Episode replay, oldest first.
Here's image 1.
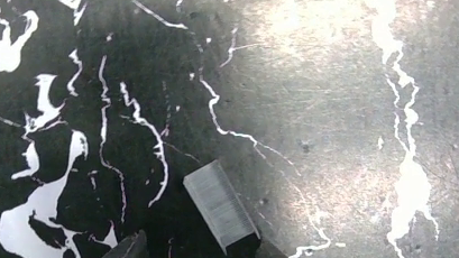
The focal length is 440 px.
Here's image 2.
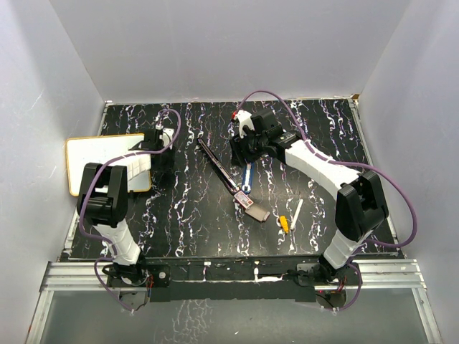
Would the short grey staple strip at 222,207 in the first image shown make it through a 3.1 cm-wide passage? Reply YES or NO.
YES
